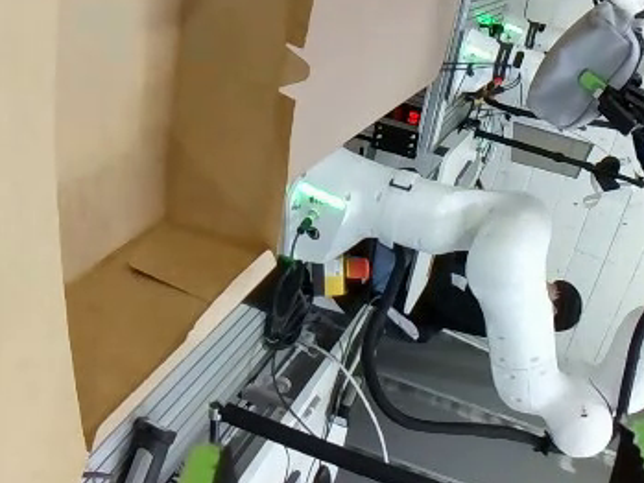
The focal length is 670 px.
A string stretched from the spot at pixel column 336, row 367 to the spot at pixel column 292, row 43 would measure 99 centimeters.
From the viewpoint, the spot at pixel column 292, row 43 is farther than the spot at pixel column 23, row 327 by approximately 15 centimeters.
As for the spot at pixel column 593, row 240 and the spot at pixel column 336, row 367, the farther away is the spot at pixel column 593, row 240.
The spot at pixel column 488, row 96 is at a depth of 213 centimeters.
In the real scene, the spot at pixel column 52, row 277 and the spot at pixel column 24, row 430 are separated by 5 centimeters, point to point.
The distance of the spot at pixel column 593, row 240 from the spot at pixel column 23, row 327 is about 394 centimeters.
